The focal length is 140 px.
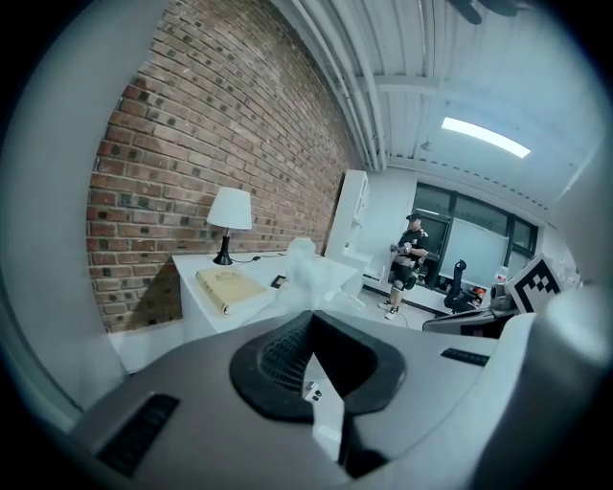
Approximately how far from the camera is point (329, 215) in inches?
76.52

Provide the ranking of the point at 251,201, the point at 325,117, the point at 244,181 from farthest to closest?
the point at 325,117 → the point at 251,201 → the point at 244,181

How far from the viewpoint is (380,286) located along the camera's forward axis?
280.8 cm

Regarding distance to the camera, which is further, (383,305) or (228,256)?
(383,305)

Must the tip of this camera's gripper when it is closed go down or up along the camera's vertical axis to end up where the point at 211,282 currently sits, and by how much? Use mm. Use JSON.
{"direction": "down", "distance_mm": 69}

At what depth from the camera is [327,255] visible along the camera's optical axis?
1985mm

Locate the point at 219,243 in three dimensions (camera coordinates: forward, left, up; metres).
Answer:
(0.750, 0.503, -0.002)

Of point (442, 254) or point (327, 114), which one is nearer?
point (327, 114)

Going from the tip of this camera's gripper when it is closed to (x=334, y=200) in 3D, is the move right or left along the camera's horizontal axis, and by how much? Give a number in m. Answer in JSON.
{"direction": "right", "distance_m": 0.359}

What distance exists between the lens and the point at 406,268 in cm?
185.3

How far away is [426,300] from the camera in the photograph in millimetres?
2399

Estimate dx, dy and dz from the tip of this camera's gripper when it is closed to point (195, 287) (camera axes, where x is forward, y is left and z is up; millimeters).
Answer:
(289, 380, -94)

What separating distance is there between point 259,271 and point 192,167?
591mm

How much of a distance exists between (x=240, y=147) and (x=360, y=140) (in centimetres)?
202.1

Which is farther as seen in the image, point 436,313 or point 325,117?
point 436,313

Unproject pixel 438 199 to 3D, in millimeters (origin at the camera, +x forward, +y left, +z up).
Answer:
(2488, -2857, 966)

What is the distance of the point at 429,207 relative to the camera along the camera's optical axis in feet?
8.43

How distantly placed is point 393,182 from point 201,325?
3.48 metres

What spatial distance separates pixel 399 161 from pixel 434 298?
295.1cm

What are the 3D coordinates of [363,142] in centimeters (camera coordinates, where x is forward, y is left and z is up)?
(190.9, -85.8, 158.0)

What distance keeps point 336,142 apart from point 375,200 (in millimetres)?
1697

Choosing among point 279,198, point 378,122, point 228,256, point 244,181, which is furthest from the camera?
point 378,122

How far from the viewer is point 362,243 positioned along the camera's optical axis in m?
2.90

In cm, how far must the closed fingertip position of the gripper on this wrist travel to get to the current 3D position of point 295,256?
4.8

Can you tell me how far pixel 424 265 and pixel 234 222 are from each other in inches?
138.25

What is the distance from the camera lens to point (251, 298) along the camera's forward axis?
1.308 ft

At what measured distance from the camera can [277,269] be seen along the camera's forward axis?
0.80 meters
